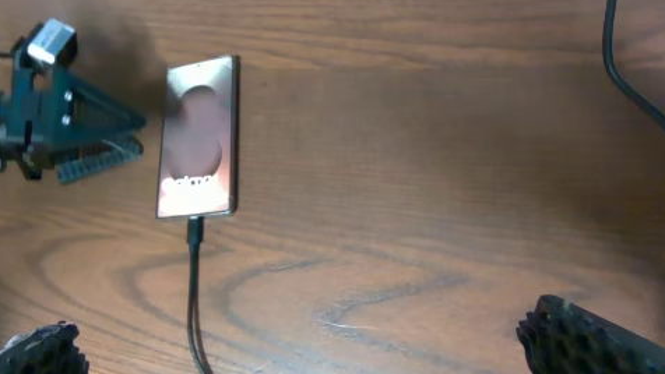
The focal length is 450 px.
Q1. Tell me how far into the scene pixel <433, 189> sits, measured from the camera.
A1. 38.2 centimetres

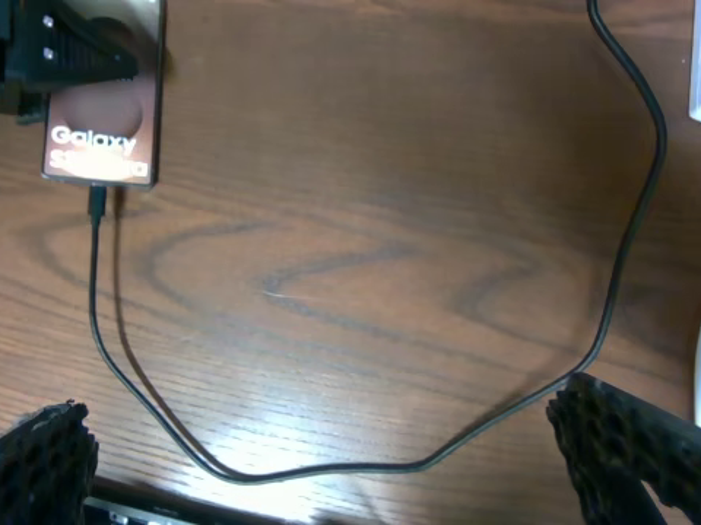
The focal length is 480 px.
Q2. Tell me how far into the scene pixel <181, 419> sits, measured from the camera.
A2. 33.0 centimetres

